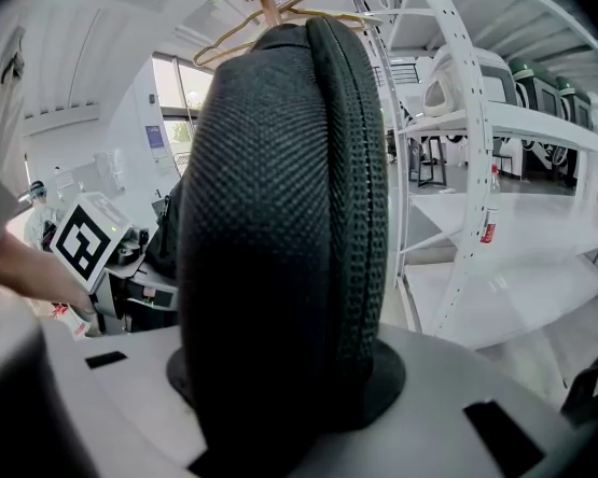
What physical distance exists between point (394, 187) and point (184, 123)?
458.9cm

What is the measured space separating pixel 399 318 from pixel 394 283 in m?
0.283

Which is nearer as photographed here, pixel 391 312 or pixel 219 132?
pixel 219 132

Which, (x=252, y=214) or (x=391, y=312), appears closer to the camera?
(x=252, y=214)

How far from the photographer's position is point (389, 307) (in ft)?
3.014

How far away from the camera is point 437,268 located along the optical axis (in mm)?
884

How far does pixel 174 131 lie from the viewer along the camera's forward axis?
253.9cm

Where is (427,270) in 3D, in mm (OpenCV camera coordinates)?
(828, 210, 901)

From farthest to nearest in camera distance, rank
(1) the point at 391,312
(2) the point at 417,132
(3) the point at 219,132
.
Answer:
1. (1) the point at 391,312
2. (2) the point at 417,132
3. (3) the point at 219,132

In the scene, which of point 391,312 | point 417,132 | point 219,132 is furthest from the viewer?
point 391,312

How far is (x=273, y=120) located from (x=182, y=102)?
16.230 ft

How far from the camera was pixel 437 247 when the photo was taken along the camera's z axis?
0.910 meters

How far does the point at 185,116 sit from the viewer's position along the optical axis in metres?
2.768

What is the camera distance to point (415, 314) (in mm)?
743

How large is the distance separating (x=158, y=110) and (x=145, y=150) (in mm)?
996

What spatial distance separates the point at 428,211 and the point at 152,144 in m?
3.762

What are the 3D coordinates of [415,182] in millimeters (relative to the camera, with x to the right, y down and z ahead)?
(1929, -911, 2296)

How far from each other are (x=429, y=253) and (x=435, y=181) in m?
1.976

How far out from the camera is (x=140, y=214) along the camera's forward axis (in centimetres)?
181.4

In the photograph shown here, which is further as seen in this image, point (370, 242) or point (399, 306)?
point (399, 306)

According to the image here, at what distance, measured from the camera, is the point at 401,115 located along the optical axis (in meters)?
0.605

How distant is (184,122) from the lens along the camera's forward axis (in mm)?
2779

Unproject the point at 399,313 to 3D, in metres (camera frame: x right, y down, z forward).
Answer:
(0.600, 0.448, 0.850)
